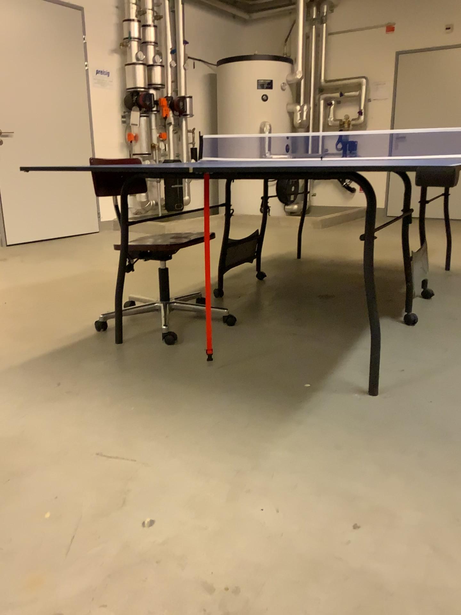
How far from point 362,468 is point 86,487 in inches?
27.3

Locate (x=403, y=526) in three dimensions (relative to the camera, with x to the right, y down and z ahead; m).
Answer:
(0.38, 0.49, 1.10)

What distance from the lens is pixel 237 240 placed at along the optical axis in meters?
3.13

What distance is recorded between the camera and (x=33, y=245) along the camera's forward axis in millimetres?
4797

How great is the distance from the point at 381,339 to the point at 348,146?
42.0 inches

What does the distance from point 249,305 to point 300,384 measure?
102 centimetres

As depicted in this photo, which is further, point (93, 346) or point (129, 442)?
point (93, 346)

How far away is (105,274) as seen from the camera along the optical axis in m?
3.56

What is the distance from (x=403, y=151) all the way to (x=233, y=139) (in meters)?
0.99

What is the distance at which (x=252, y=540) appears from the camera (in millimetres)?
1065

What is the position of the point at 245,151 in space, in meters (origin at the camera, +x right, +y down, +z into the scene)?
(0.09, -0.85, 2.91)

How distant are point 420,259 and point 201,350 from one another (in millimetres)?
1433

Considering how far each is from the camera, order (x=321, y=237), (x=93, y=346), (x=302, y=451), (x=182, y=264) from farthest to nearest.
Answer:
(x=321, y=237), (x=182, y=264), (x=93, y=346), (x=302, y=451)

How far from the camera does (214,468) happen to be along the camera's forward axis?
1.32 meters

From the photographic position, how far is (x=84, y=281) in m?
3.36

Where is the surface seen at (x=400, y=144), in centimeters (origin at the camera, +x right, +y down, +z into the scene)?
(86, -78, 256)

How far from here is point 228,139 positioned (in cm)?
300

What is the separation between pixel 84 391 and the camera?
5.77 ft

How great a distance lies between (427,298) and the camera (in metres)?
2.73

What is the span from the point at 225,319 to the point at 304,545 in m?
1.54

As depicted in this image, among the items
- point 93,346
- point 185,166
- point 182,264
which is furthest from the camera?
point 182,264

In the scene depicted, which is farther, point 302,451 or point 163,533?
point 302,451

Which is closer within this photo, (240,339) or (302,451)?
(302,451)
